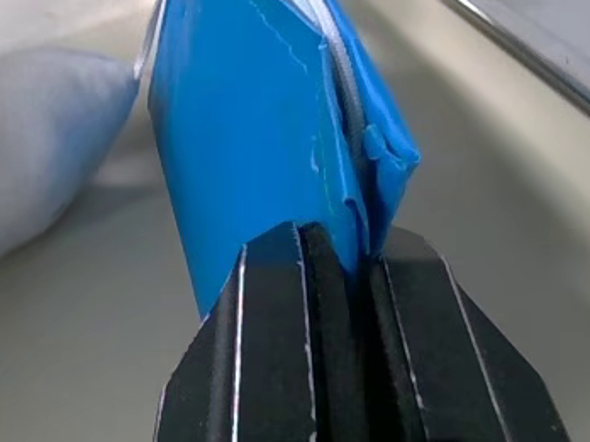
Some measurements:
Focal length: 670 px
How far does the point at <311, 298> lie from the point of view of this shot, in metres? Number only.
0.072

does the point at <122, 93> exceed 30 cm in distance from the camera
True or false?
false

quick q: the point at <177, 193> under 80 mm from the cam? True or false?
false

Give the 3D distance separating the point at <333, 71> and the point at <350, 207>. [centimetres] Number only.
2.7

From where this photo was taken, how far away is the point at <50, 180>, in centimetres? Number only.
18.8

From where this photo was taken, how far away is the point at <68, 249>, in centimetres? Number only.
20.0

